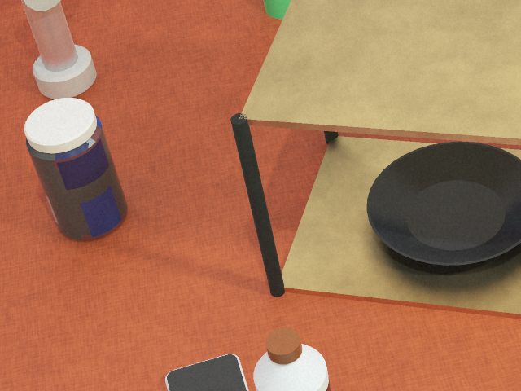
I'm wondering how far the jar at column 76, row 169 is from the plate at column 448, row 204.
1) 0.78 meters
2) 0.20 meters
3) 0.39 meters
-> 3
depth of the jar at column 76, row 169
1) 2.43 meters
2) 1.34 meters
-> 2
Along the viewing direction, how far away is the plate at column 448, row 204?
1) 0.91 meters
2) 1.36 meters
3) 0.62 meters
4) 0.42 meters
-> 2
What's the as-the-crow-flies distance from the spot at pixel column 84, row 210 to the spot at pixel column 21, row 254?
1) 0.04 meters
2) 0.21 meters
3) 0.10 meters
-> 3
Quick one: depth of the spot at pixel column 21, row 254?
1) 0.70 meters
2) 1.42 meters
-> 2
